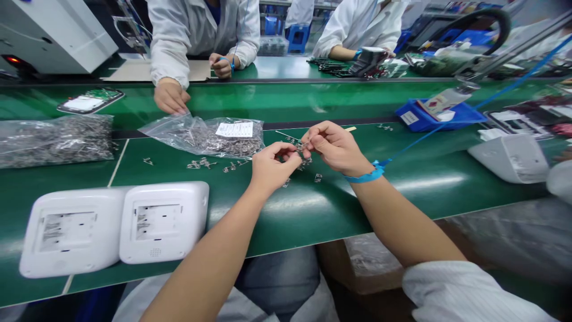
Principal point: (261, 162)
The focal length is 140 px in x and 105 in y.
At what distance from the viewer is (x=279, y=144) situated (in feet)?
0.761

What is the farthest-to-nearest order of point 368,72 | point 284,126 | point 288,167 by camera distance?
point 368,72 → point 284,126 → point 288,167

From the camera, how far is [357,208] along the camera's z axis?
0.292 m

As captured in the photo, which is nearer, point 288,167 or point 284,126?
point 288,167

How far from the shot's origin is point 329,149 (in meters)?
0.228

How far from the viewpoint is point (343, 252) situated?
380 millimetres

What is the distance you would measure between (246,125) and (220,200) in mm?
237

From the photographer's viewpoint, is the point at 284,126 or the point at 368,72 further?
the point at 368,72

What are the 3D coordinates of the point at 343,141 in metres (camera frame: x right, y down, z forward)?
(0.126, -0.042, 0.216)

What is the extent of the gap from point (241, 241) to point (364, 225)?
24.0 cm

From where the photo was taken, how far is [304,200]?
29.4 cm

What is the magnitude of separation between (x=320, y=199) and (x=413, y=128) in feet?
1.529

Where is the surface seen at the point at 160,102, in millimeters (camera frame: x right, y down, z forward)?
(-230, -178, 319)

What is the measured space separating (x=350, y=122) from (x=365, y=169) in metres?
1.371

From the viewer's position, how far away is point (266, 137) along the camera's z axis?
371 millimetres

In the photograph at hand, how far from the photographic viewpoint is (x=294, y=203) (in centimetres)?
28.8

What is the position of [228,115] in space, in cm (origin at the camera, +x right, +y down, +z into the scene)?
(-25.0, -45.9, 104.6)

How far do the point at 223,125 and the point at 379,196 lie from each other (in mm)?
359

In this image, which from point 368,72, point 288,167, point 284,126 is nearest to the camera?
point 288,167

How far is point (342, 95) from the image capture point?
1059 millimetres

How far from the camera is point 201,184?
268 millimetres

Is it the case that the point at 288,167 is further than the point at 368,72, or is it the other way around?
the point at 368,72

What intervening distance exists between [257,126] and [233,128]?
0.231 feet
